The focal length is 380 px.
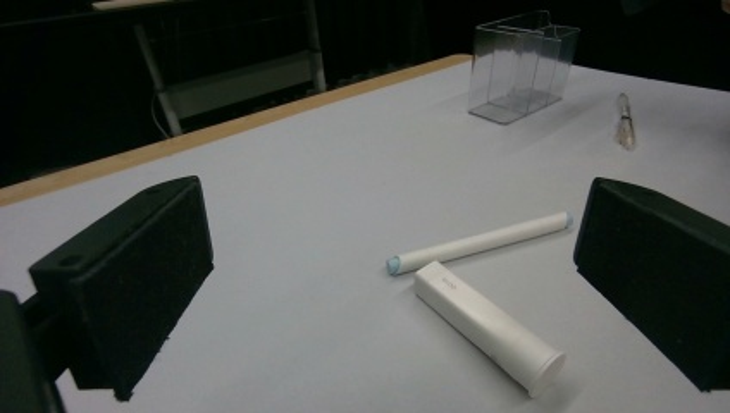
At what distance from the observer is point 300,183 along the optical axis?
36.7 cm

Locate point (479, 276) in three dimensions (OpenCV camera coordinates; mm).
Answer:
(78, 47, 255)

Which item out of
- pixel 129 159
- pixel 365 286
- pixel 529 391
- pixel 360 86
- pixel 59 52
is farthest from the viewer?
pixel 59 52

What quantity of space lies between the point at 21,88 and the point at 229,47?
0.904 metres

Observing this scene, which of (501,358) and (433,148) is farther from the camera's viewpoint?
(433,148)

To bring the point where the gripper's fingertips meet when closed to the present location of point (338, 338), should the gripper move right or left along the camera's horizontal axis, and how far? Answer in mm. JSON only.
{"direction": "left", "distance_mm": 26}

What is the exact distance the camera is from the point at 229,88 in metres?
1.739

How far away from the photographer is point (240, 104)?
1919 mm

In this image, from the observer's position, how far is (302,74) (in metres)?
1.918

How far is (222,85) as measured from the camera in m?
1.710

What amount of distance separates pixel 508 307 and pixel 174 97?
1.748m

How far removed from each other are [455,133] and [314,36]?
5.445 feet

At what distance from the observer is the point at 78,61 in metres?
1.469

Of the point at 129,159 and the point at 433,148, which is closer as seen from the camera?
the point at 433,148

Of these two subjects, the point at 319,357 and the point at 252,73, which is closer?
the point at 319,357

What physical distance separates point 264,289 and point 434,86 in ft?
1.409

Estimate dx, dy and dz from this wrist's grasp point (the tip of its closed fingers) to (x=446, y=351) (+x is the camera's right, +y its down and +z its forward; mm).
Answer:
(36, 80, 99)

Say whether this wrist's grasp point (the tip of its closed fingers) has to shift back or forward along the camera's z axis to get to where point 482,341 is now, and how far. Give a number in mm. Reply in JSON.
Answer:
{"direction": "forward", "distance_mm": 88}

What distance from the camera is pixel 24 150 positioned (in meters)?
1.567

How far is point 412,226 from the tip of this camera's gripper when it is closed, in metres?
0.195

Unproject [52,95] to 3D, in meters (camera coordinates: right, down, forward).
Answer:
(-1.265, -0.451, 1.499)

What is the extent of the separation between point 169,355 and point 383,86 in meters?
0.519

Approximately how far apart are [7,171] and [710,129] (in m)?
2.191

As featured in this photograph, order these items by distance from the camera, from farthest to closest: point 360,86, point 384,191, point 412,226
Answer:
point 360,86 → point 384,191 → point 412,226

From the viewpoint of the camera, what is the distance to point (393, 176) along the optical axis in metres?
0.367

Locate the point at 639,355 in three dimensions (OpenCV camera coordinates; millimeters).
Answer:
(149, 81, 202)

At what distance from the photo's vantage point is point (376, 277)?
0.853 ft
